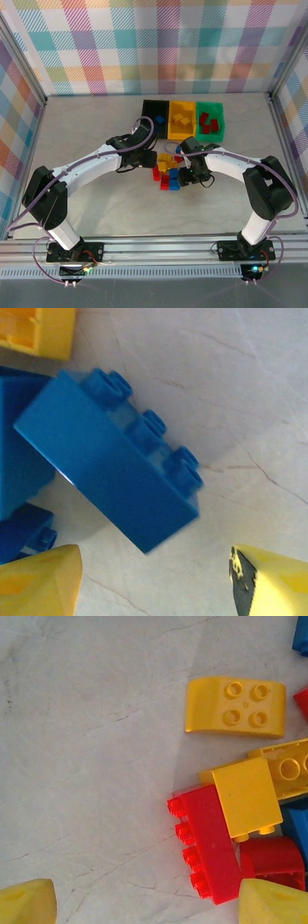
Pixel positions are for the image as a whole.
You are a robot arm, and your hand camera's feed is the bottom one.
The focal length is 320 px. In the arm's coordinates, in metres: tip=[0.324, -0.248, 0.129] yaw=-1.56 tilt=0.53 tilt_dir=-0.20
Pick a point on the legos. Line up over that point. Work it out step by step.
Legos: pixel (244, 794)
Going straight down, the gripper lands at: (125, 842)
Error right in the picture ~ 0.063 m
Error up in the picture ~ 0.029 m
Picture right, in the arm's axes = (cos(yaw), sin(yaw)) = (cos(-1.56), sin(-1.56)) = (0.011, -1.000)
Picture up, in the arm's axes = (-sin(yaw), cos(yaw)) = (1.000, 0.011)
Move = error right * picture right + error up * picture up = 0.063 * (0.011, -1.000) + 0.029 * (1.000, 0.011) = (0.030, -0.063) m
Target = tip + move = (0.324, -0.248) + (0.030, -0.063) = (0.354, -0.311) m
Length of the move = sqrt(0.030**2 + (-0.063)**2) = 0.070 m
Lined up to begin with (within 0.02 m)? 0.070 >= 0.02, so no
